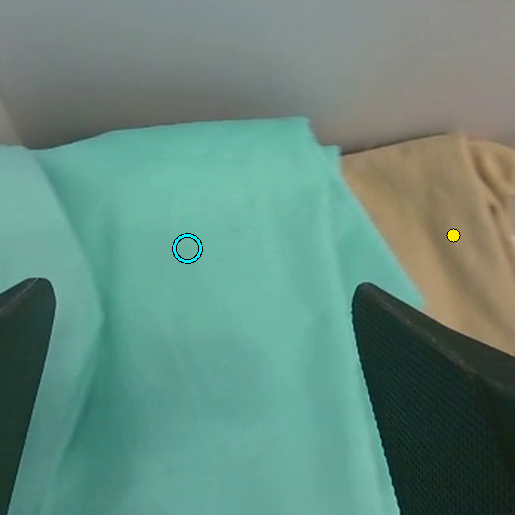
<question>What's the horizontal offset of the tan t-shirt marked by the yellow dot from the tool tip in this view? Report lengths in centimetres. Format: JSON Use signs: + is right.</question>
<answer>{"right_cm": 12.8}</answer>
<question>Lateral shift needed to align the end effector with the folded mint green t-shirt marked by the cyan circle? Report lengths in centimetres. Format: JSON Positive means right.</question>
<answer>{"right_cm": -0.6}</answer>
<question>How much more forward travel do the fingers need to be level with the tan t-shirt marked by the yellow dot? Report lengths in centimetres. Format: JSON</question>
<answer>{"value_cm": 10.4}</answer>
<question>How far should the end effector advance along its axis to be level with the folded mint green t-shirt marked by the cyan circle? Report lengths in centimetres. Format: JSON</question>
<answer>{"value_cm": 6.5}</answer>
